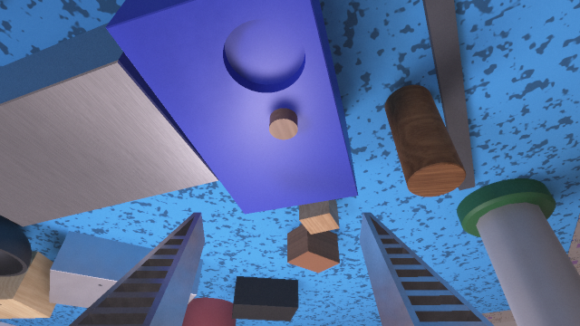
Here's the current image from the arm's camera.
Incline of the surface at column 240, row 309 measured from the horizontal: 1°
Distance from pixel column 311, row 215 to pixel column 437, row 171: 151 mm
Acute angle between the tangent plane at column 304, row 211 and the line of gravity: 0°
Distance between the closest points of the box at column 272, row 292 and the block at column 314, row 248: 122 mm
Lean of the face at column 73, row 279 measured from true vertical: 90°
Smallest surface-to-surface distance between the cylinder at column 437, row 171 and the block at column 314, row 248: 173 mm
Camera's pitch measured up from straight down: 49°
